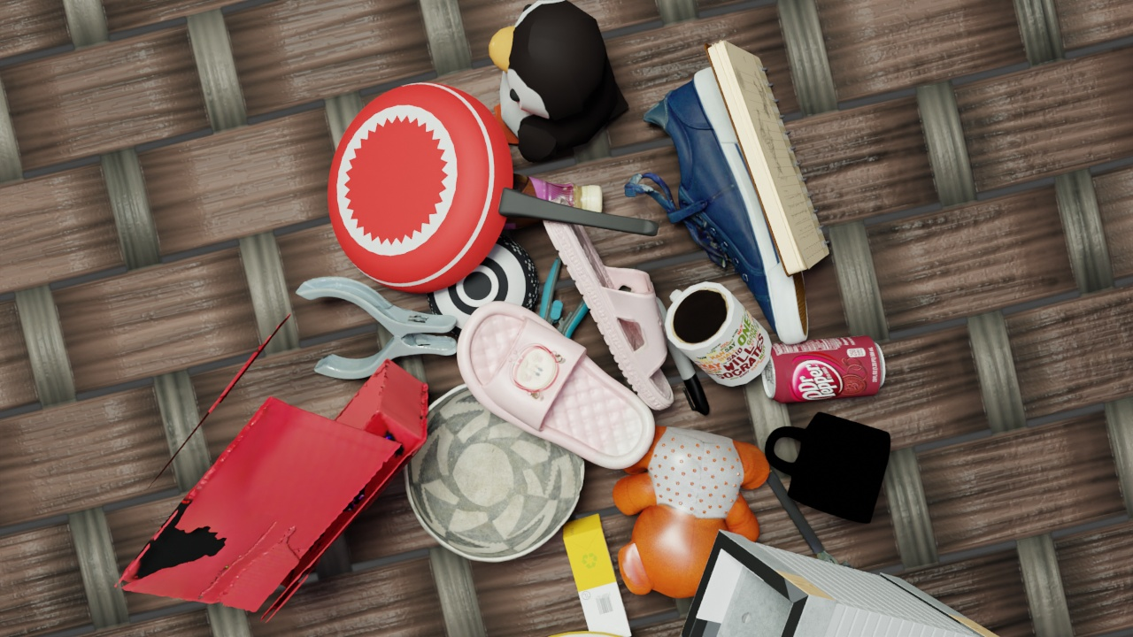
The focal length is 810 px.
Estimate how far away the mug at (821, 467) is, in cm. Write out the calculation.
Edges: (765, 443), (884, 478)
Real span across the line of sight ≈ 12.8 cm
Apparent span = sqrt((884 - 765)^2 + (478 - 443)^2) = 124 px
Distance = focal length * real span / apparent span = 810 * 12.8 / 124 = 83.6 cm
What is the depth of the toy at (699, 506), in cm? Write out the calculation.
Edges: (686, 428), (686, 597)
Real span across the line of sight ≈ 17.6 cm
Apparent span = 597 - 428 = 169 px
Distance = focal length * real span / apparent span = 810 * 17.6 / 169 = 84.4 cm
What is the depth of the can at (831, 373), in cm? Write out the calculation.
Edges: (761, 374), (885, 363)
Real span across the line of sight ≈ 13.0 cm
Apparent span = sqrt((885 - 761)^2 + (374 - 363)^2) = 124 px
Distance = focal length * real span / apparent span = 810 * 13.0 / 124 = 84.9 cm
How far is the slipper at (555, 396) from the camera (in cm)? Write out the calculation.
Edges: (462, 327), (647, 451)
Real span across the line of sight ≈ 22.0 cm
Apparent span = sqrt((647 - 462)^2 + (451 - 327)^2) = 223 px
Distance = focal length * real span / apparent span = 810 * 22.0 / 223 = 79.9 cm
